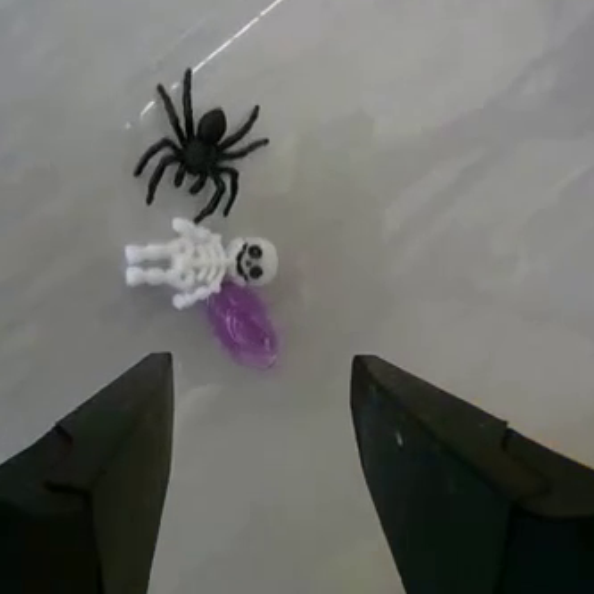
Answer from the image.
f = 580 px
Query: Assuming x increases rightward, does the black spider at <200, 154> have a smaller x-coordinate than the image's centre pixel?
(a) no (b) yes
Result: b
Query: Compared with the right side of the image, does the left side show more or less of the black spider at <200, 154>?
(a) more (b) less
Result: a
